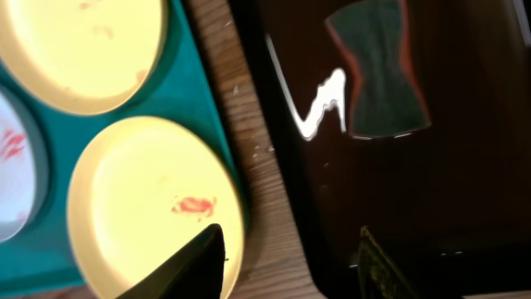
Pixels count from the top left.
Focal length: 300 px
How far must you still advance to be level with the plate seen at 154,191? Answer in metres. Digits only.
0.156
Q: in the gripper's frame, how should the end effector translate to align with the tray seen at 36,267? Answer in metres.
left by 0.298 / down by 0.218
Would a move to the left bring the gripper in line with the plate seen at 154,191? Reply YES or NO.
YES
From the tips of the fingers, how far forward along the approach axis is the tray seen at 36,267? Answer in metres. Digits only.
0.177
